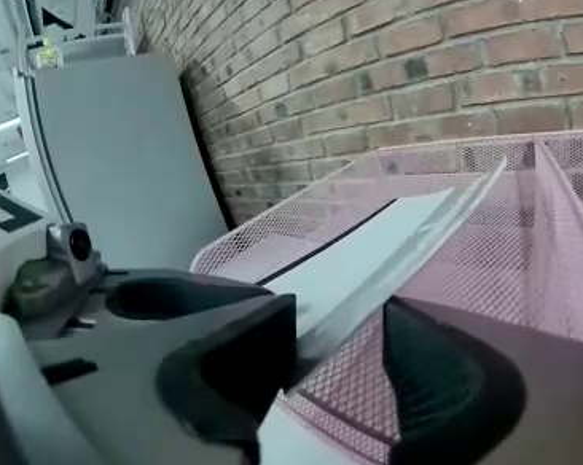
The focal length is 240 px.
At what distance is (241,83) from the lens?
2.025 feet

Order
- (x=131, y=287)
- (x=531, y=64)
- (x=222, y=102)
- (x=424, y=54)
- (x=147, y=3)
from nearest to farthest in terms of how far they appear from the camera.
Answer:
(x=131, y=287), (x=531, y=64), (x=424, y=54), (x=222, y=102), (x=147, y=3)

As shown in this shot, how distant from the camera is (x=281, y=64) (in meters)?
0.489

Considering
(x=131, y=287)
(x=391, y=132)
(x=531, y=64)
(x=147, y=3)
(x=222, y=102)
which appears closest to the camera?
(x=131, y=287)

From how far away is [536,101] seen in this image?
0.199 metres

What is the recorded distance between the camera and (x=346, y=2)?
31.0cm

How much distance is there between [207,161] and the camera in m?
0.988

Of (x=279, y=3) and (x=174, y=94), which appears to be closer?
(x=279, y=3)

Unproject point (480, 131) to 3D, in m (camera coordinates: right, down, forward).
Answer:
(0.298, -0.153, 0.284)

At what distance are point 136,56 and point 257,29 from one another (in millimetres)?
462

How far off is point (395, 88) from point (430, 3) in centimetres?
15.7

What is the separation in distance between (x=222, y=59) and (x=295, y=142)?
1.247 ft

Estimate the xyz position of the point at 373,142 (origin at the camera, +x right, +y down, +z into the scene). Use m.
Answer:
(0.161, -0.178, 0.435)

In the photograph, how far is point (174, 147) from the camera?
2.582ft

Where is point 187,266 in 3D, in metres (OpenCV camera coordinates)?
(-0.379, 0.130, 0.885)

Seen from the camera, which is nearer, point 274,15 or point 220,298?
point 220,298

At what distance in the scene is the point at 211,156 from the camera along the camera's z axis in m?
0.947

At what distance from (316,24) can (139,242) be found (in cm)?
80.2

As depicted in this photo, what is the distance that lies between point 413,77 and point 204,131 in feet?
2.659

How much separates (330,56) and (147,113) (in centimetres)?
63.7

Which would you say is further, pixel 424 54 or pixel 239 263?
pixel 424 54

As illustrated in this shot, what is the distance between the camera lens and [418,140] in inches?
14.51

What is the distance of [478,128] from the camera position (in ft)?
0.930
